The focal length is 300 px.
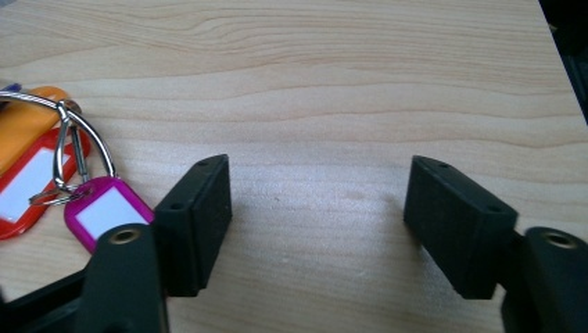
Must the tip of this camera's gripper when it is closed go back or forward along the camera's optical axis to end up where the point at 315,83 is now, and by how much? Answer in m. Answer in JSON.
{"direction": "forward", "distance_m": 0.023}

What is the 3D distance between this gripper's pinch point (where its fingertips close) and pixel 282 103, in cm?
4.1

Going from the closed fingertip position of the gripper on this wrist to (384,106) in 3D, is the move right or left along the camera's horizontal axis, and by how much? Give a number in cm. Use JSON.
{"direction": "right", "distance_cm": 3.1}

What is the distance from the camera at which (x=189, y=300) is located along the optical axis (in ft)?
0.313

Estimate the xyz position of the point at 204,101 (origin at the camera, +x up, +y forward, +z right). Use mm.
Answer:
(28, 131, -39)

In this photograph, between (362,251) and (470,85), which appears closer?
(362,251)

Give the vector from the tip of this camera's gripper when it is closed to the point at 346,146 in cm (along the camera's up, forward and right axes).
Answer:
(1.5, 0.9, 1.2)

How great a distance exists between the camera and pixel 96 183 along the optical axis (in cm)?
10.3

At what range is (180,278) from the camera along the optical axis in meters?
0.067

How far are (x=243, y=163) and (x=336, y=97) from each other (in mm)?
50

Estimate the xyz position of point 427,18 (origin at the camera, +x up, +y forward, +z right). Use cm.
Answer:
(7.7, 15.6, 7.0)

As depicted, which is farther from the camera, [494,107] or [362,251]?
[494,107]

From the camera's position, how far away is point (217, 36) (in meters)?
0.150

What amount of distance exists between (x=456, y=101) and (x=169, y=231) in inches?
4.97

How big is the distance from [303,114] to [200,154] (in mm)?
45

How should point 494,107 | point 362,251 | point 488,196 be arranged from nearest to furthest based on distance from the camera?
1. point 488,196
2. point 362,251
3. point 494,107

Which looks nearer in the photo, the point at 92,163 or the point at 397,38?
the point at 92,163

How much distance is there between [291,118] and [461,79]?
81mm

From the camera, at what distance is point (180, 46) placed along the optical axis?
0.146 m

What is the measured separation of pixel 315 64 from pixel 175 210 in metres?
0.102

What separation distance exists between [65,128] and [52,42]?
0.072 m

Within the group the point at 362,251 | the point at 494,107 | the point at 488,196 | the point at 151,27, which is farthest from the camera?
the point at 151,27

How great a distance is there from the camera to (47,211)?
0.108m

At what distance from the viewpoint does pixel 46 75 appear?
5.43 inches

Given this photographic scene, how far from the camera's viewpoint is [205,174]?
79mm

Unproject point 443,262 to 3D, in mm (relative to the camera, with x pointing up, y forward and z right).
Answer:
(-24, 75, 38)

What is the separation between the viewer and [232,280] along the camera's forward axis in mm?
98
